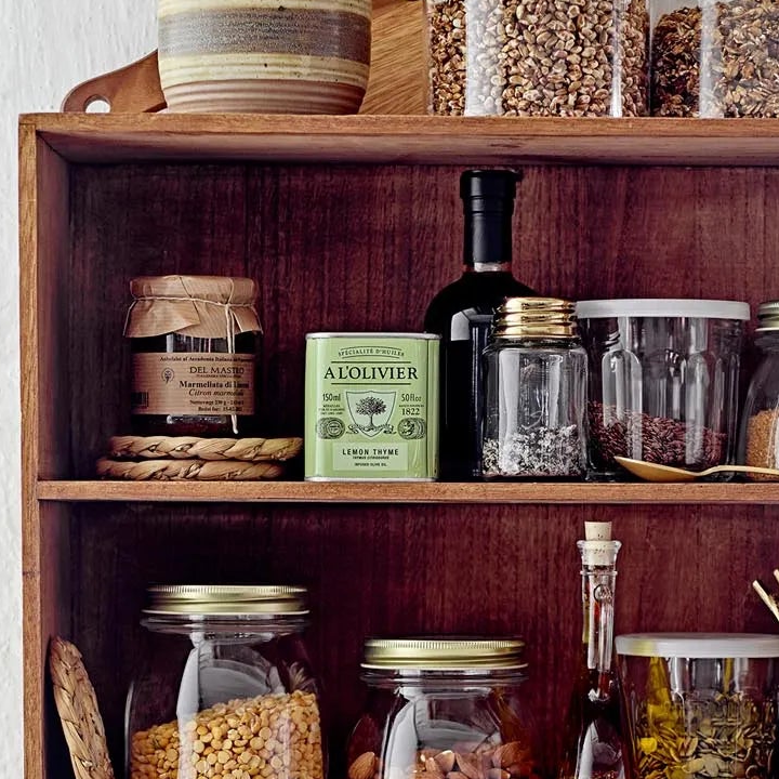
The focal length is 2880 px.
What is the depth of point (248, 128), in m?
1.547
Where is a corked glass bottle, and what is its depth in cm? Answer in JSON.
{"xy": [597, 698], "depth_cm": 160.5}
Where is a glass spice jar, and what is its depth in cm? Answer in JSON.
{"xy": [225, 709], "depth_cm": 159.6}
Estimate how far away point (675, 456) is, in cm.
160.4
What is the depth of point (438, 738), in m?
1.611
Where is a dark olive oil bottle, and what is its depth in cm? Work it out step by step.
Pixel: (475, 315)
Endpoints: (448, 478), (493, 171)
Apparent span = √((493 - 448)² + (478 - 171)²) = 310 px
Physical span ≈ 17.5 cm
Depth = focal length × physical span / apparent span = 2880 × 17.5 / 310 = 162.6 cm
